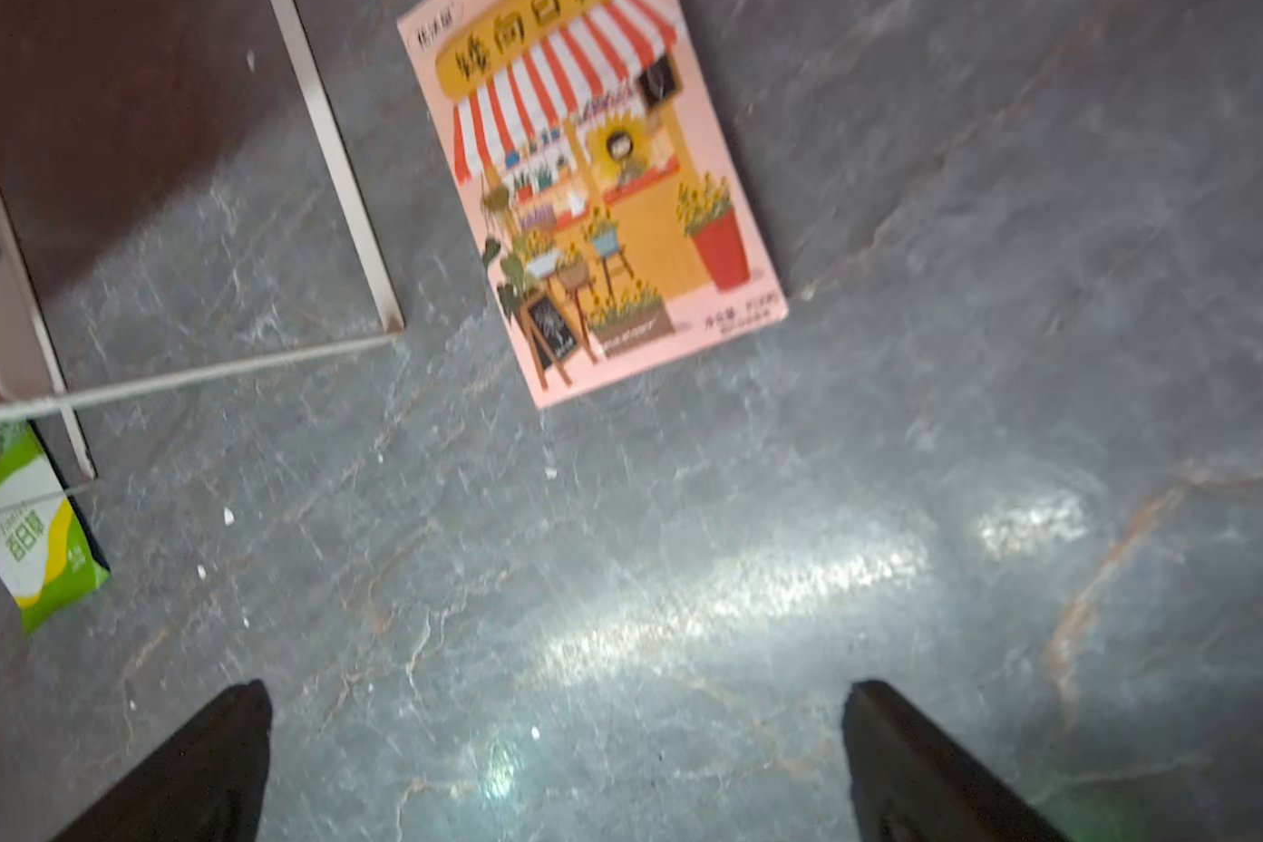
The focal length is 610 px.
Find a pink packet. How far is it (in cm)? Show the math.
Location: (591, 133)
Endpoints: (450, 171), (704, 82)
Size in pixels = sqrt((704 - 450)^2 + (171 - 82)^2) = 269 px
Real size: about 11.3 cm
Depth = focal length * real size / size in pixels = 610 * 11.3 / 269 = 25.6 cm
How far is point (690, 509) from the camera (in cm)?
25.3
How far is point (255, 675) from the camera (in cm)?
38.0
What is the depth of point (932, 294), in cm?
20.8
